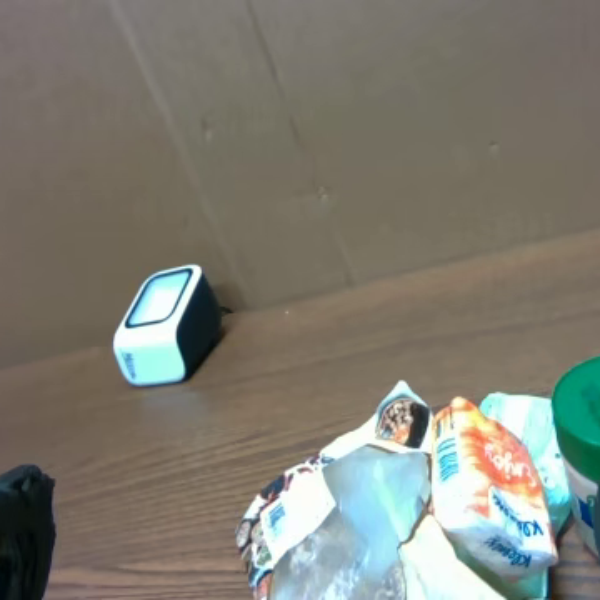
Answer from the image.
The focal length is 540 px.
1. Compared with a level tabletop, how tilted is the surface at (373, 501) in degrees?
29
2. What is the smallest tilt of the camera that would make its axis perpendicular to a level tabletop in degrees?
68
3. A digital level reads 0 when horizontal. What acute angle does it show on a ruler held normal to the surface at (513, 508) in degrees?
41
